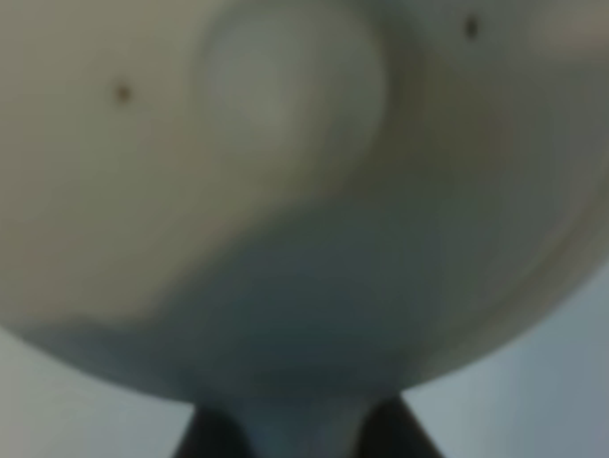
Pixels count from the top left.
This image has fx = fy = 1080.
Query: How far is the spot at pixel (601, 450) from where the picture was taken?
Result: 24.4cm
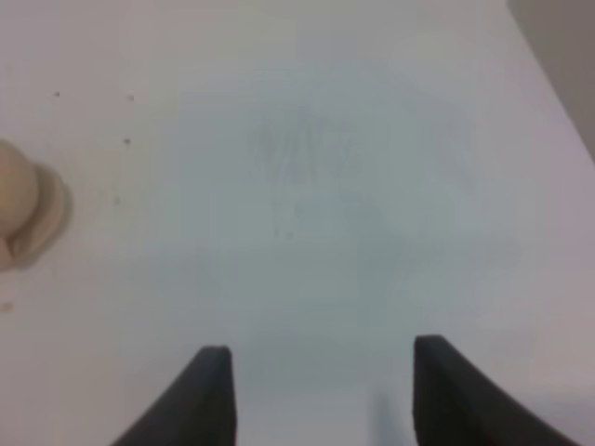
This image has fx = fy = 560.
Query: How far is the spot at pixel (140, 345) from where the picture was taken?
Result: 39.8cm
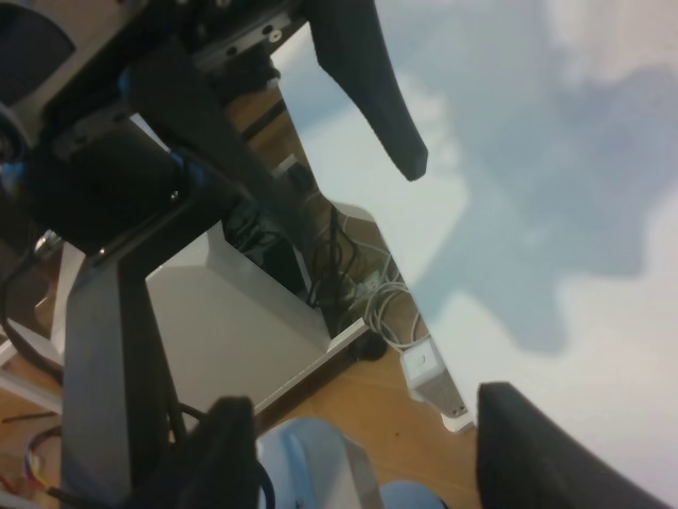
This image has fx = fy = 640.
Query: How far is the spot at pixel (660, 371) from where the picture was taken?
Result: 23.7cm
